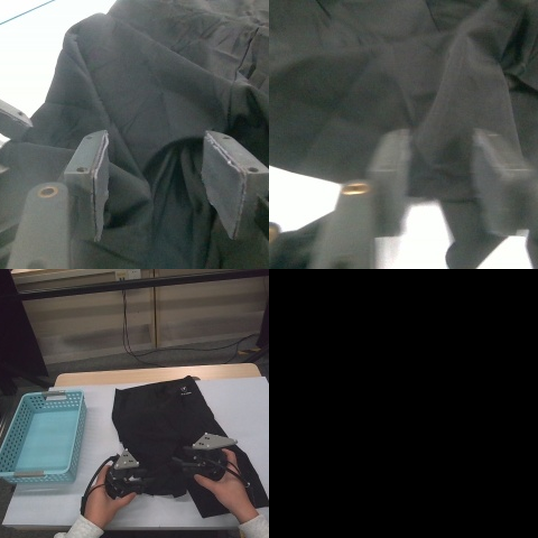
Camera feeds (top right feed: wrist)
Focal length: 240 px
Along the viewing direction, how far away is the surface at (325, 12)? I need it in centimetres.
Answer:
12.7 centimetres
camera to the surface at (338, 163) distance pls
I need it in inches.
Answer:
3.8 inches
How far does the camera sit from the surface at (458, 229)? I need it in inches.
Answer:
3.7 inches
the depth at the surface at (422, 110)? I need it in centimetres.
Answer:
11.4 centimetres
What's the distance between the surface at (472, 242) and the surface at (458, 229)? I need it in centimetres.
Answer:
0.7 centimetres
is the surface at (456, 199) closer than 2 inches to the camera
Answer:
no
